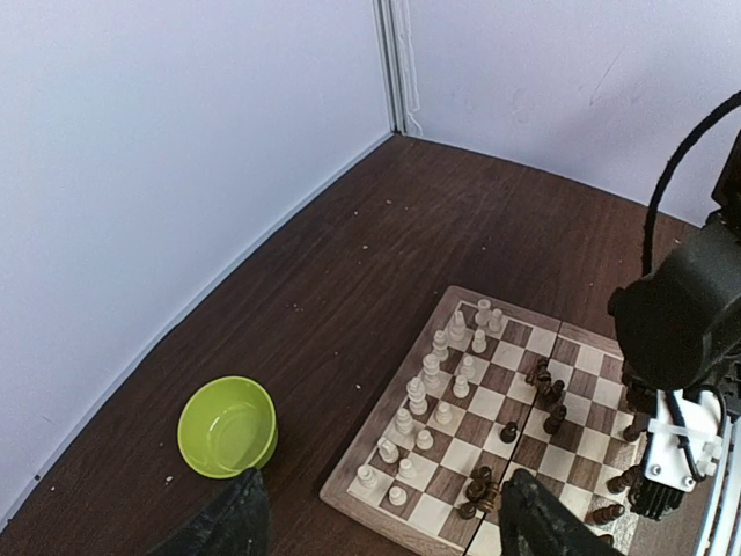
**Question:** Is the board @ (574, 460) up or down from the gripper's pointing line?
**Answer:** down

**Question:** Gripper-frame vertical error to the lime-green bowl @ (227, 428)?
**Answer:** down: 21.7 cm

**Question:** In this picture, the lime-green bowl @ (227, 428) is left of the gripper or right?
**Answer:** left

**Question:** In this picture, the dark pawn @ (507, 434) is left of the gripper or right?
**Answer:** right

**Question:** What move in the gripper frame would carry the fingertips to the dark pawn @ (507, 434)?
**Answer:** right: 11.3 cm; down: 17.0 cm; forward: 18.3 cm

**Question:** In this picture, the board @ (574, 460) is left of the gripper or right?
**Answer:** right

